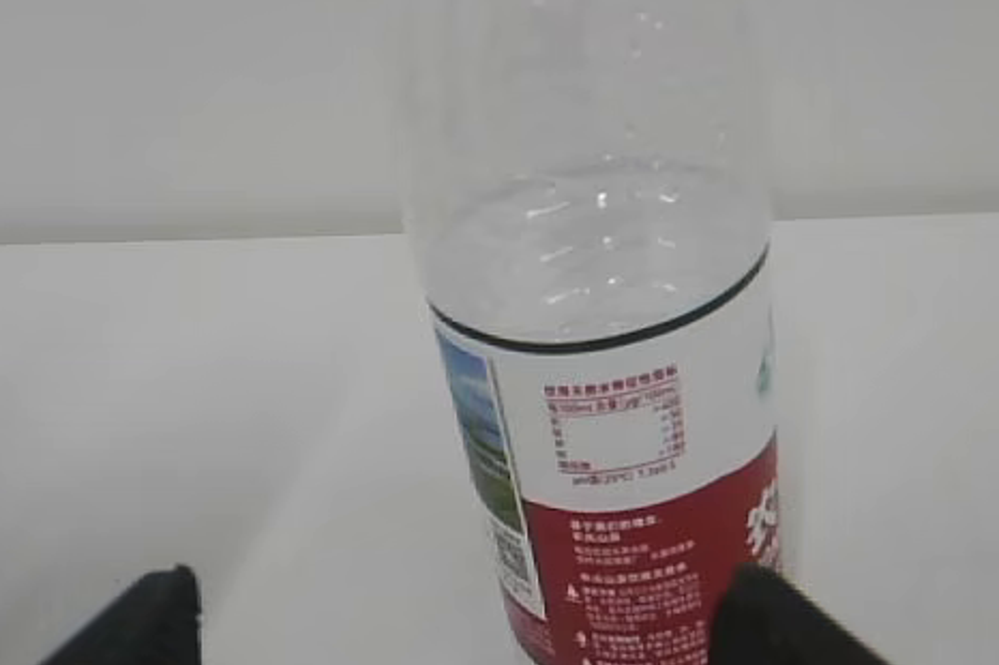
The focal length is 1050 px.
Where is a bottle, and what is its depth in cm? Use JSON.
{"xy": [588, 219], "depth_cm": 16.6}
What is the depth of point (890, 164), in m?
0.41
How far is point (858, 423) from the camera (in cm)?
32.1
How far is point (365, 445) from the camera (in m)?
0.36
